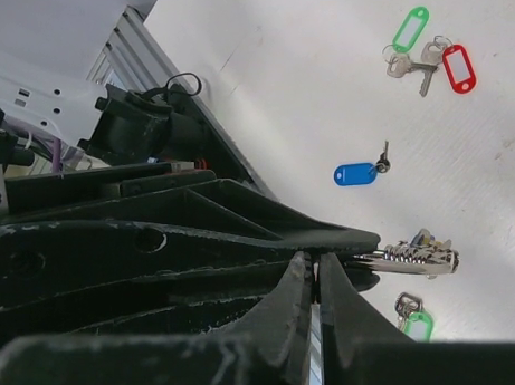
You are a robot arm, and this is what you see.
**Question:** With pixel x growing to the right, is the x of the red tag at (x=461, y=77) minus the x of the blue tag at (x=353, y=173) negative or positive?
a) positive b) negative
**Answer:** a

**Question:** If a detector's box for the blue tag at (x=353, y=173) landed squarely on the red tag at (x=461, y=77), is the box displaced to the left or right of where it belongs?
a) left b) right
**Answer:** b

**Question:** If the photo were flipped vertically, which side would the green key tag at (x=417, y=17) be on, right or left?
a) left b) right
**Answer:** b

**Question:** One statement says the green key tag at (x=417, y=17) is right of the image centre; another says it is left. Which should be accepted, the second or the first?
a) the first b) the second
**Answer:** a

